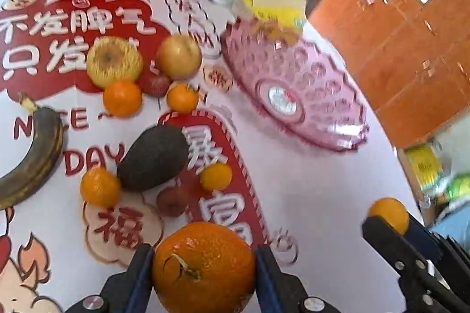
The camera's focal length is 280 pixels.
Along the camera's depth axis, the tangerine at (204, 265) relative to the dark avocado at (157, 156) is closer.
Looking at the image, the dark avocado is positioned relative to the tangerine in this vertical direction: up.
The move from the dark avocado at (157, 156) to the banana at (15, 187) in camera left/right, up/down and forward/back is 13 centimetres left, 3 centimetres down and 4 centimetres back.
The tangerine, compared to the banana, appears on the right side in the image.
